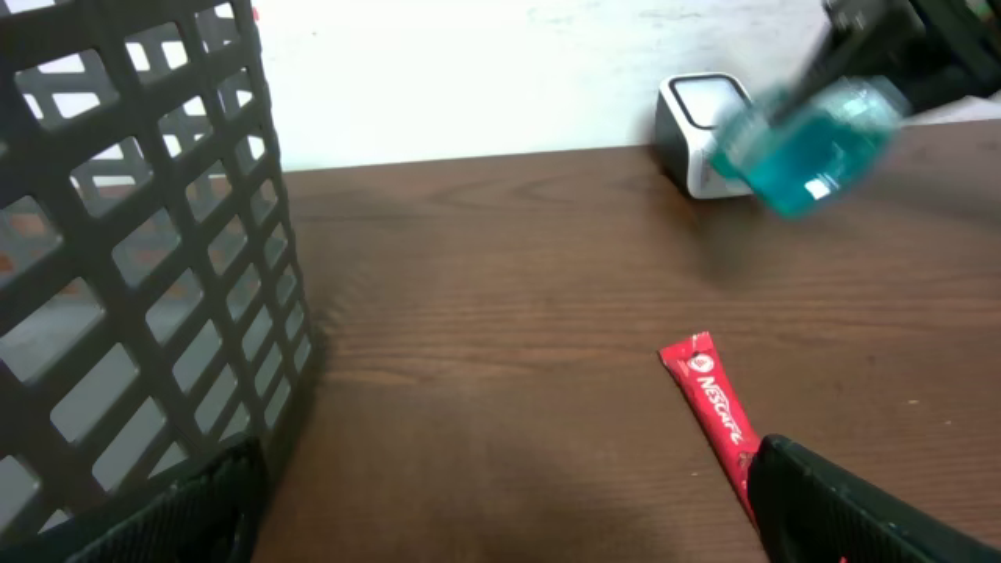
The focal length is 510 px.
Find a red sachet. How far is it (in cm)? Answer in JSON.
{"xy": [690, 358], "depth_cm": 31.3}
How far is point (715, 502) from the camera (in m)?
0.25
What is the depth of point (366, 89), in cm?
54.3
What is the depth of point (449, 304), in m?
0.38
